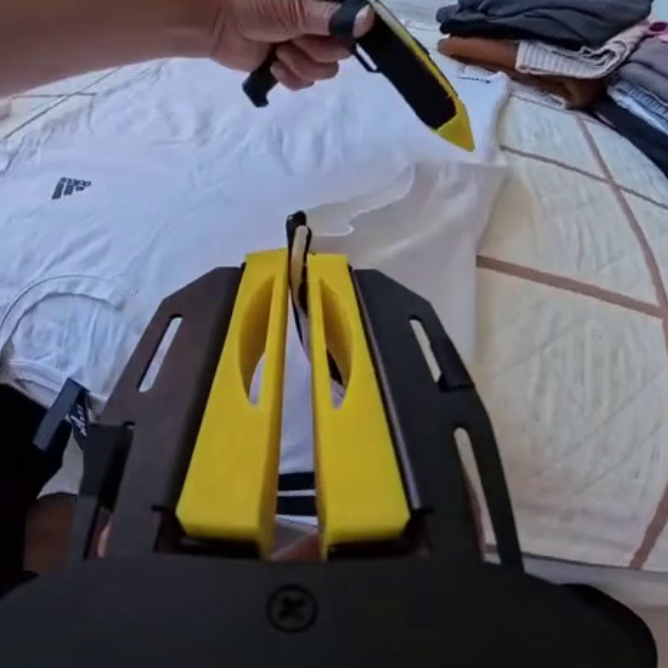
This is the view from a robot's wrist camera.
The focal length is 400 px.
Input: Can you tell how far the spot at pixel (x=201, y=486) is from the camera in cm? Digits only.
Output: 6.4
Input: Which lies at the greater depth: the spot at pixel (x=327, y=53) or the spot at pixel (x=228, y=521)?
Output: spot at pixel (x=327, y=53)
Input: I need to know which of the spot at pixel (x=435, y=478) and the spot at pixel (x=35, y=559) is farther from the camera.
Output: spot at pixel (x=35, y=559)
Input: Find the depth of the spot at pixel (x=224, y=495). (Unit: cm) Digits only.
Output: 6.3
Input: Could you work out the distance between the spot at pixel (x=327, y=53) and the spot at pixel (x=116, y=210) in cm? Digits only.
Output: 19.3
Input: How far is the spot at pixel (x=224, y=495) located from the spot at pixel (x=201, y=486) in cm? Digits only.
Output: 0.4
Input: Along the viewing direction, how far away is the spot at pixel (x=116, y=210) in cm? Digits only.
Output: 27.2
